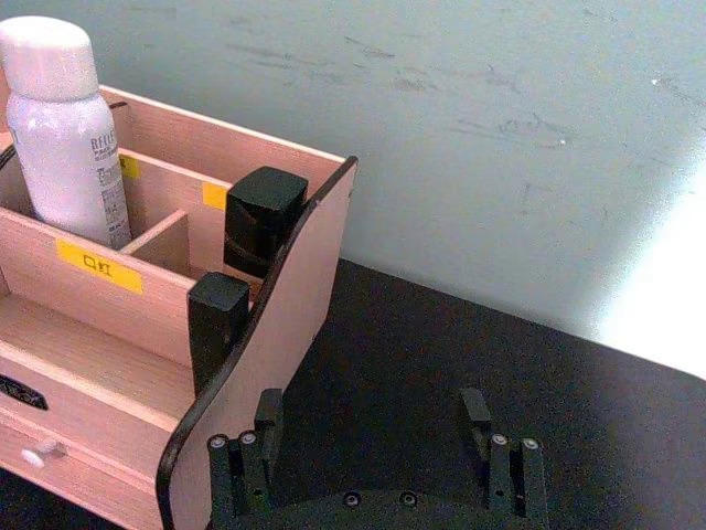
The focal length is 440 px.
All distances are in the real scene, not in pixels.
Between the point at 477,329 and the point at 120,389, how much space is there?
270 millimetres

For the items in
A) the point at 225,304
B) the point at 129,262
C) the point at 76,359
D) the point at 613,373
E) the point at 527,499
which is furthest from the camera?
the point at 613,373

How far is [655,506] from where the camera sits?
0.889 feet

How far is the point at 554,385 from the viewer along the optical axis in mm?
335

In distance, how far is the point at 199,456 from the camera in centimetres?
17.2

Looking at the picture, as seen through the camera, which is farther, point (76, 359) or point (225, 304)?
point (76, 359)

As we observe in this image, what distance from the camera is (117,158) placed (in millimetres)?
228

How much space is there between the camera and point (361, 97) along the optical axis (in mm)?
341

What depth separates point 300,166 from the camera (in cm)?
27.4

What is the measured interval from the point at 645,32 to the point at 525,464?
0.283 m

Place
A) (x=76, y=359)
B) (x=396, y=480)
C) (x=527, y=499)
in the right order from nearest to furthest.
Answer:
(x=527, y=499), (x=76, y=359), (x=396, y=480)

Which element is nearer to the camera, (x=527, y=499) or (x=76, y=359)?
(x=527, y=499)

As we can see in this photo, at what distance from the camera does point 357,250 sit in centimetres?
42.3

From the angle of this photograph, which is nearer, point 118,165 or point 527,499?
point 527,499

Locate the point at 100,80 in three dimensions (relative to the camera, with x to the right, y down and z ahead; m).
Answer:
(-0.232, -0.172, 0.400)

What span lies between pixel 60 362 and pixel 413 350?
0.754ft

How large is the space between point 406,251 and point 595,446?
21.2 centimetres

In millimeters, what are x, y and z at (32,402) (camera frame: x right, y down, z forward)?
(-136, 59, 184)

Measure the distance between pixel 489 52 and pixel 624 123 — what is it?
0.106m

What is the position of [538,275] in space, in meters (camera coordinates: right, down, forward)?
(0.166, 0.009, 0.382)

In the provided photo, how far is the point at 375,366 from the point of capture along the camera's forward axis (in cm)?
31.8

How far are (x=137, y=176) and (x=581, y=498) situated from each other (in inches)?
13.08

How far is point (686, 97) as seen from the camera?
0.924 feet
